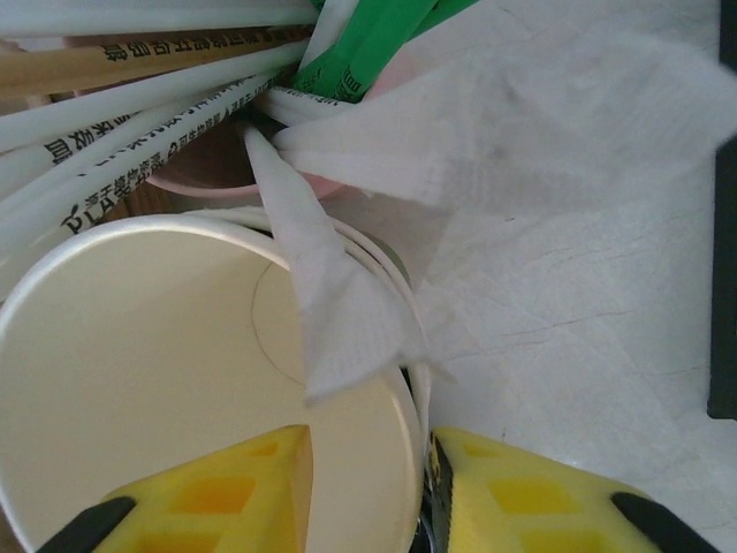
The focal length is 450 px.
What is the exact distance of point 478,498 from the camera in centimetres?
6.2

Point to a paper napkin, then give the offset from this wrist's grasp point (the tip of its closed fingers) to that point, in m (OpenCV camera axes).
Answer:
[347, 324], offset (-0.004, -0.027, -0.011)

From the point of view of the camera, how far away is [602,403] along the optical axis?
0.228 m

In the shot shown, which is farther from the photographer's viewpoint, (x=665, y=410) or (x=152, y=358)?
(x=665, y=410)

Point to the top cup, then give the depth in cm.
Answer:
[151,347], 13.3 cm

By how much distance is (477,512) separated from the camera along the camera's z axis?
0.193ft

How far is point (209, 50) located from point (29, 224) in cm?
9.3

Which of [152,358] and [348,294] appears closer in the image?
[348,294]

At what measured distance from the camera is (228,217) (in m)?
0.089

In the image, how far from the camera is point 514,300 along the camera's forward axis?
228 millimetres

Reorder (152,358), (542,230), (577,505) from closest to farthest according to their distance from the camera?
1. (577,505)
2. (152,358)
3. (542,230)

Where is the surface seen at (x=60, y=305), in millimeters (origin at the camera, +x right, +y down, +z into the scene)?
(-62, 6, 92)

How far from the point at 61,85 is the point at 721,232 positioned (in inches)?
10.03

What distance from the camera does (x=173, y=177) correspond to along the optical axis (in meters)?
0.131

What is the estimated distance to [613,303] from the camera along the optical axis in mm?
220

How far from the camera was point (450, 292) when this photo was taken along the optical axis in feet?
0.765

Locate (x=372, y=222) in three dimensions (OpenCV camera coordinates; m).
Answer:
(0.005, -0.029, 0.235)

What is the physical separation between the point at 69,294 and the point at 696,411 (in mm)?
266

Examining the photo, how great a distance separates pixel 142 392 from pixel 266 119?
4.14 inches

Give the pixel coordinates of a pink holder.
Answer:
(209, 173)
